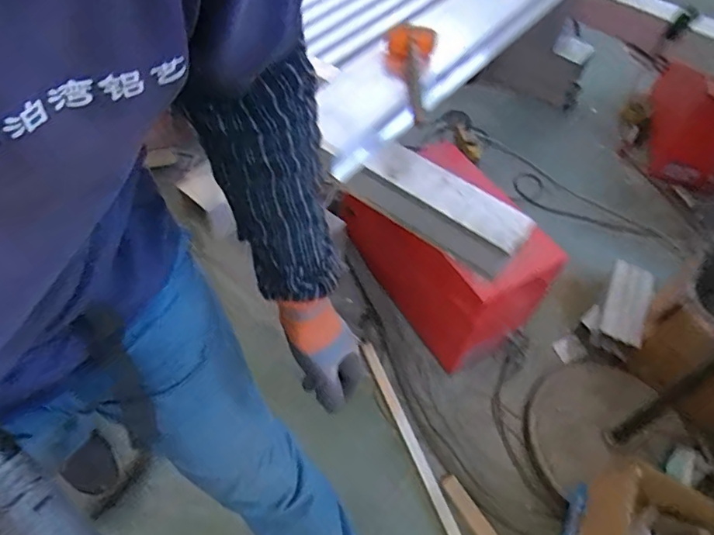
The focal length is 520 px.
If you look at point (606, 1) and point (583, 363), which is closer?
point (583, 363)

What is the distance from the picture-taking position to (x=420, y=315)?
4.518 ft

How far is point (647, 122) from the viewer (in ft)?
5.816

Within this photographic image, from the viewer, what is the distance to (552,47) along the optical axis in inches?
74.65

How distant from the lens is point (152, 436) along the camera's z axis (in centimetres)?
60.9

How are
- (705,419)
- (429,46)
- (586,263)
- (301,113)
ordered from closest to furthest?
(301,113), (429,46), (705,419), (586,263)

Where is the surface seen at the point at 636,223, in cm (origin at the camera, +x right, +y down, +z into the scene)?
(90.6, -14.2, 168.5)

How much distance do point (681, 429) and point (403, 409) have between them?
2.145 ft

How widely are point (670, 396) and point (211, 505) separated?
1078 mm

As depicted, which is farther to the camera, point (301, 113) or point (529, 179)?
point (529, 179)

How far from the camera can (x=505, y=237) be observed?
35.71 inches

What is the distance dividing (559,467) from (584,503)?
0.093 metres

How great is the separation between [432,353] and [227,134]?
1.010 meters

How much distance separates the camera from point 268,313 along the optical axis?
1199 mm

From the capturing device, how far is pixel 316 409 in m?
1.186

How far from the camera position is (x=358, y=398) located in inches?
48.20

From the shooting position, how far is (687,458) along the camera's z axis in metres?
1.165

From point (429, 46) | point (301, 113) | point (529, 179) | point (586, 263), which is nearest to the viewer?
point (301, 113)

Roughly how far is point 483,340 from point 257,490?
0.784 meters

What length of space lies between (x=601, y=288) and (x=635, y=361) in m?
0.197

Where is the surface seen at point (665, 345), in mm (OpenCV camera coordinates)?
(757, 191, 1275)

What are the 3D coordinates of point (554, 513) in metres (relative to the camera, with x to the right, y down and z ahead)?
(0.425, 0.531, 1.120)

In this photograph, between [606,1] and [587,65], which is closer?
[606,1]
